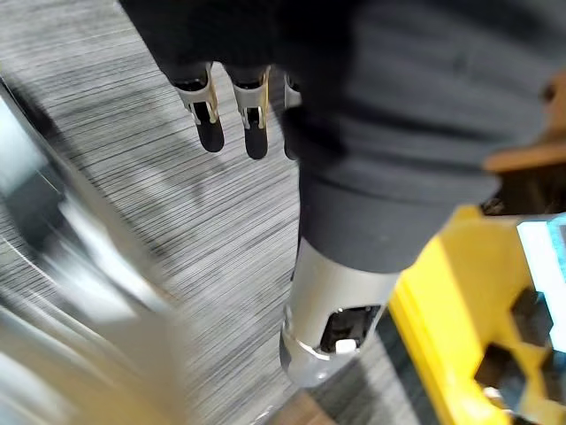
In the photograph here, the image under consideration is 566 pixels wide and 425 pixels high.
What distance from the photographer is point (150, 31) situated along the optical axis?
83 millimetres

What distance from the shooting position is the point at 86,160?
404mm

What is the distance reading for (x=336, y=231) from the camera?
0.07 meters

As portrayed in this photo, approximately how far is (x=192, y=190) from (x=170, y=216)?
61 millimetres

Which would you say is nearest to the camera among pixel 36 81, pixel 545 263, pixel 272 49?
pixel 272 49

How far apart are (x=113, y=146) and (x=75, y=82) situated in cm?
10.8

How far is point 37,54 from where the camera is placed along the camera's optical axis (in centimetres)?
38.8

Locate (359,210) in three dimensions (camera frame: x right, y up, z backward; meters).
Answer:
(0.018, 0.002, -0.068)

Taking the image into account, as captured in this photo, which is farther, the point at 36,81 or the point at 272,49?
the point at 36,81

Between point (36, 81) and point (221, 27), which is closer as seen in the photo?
point (221, 27)

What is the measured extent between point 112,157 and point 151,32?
1.381 ft

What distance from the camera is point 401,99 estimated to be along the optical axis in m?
0.05

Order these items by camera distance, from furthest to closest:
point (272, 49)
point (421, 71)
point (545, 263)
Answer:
point (545, 263)
point (272, 49)
point (421, 71)

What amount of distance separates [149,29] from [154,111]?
0.45m

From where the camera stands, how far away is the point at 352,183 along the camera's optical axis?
0.06m

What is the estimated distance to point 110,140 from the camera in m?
0.43

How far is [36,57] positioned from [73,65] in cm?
4.6

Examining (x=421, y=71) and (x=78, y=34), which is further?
(x=78, y=34)

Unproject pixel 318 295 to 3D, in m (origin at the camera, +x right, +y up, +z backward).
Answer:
(0.009, -0.024, -0.083)

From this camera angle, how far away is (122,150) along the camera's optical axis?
43.4cm

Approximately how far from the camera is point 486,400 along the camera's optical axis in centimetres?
52.7

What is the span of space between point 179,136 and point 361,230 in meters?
0.49

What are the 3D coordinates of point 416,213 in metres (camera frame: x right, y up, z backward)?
(0.033, 0.002, -0.069)
